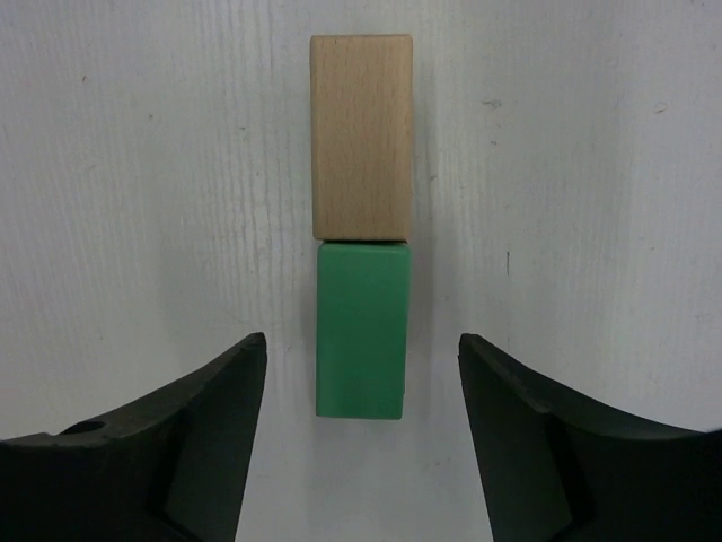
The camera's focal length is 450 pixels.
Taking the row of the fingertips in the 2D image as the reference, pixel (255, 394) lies below it.
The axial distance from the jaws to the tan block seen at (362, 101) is 3.8 centimeters.
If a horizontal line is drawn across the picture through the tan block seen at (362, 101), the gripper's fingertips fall below it.
